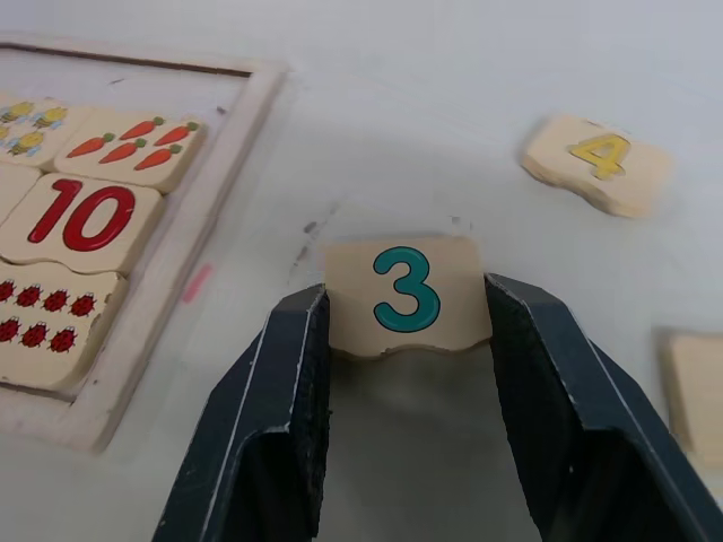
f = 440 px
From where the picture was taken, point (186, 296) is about 106mm away.
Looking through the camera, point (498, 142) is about 134mm away.
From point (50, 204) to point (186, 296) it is 47mm.
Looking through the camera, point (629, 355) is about 98mm away.
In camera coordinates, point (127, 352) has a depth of 96mm.
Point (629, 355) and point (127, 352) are 111mm apart.
